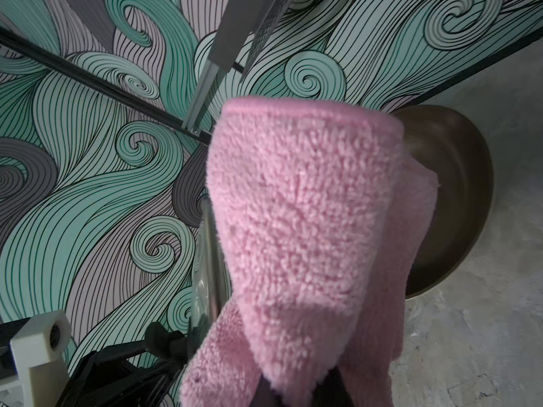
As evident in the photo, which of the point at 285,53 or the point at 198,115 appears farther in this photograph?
the point at 198,115

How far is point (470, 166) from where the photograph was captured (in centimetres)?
28.9

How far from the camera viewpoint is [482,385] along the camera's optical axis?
24.6 cm

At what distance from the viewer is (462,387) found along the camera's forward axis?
26.1cm

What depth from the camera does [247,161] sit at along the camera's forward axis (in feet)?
0.196

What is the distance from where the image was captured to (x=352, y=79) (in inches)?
20.06

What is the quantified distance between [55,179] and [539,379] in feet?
3.246

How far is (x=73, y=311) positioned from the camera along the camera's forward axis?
2.126ft

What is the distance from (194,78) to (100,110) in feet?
1.028

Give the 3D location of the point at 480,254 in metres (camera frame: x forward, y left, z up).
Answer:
(0.285, -0.290, -0.066)

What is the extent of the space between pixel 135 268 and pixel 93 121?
16.43 inches

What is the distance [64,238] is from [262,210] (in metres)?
0.809

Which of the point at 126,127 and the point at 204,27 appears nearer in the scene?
the point at 204,27

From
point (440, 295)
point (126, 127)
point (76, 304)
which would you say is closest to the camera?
point (440, 295)

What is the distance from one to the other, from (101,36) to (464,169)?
0.821 metres

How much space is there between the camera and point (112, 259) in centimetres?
70.3

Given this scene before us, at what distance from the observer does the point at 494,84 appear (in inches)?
13.46

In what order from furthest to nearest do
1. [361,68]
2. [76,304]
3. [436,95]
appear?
[76,304], [361,68], [436,95]

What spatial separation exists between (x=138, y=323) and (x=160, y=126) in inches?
22.46

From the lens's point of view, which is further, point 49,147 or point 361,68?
point 49,147

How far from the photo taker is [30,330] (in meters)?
0.212

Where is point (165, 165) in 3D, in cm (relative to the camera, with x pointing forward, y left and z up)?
(80.4, 34.4, 11.8)

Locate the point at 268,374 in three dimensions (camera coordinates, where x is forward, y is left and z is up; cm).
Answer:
(6.2, 0.0, -4.2)
